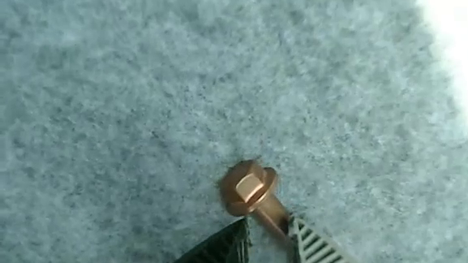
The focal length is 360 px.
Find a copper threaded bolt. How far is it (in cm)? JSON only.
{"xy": [247, 185], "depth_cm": 12.0}
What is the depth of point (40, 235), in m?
0.139
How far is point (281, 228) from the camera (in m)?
0.132
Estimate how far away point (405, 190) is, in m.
0.127
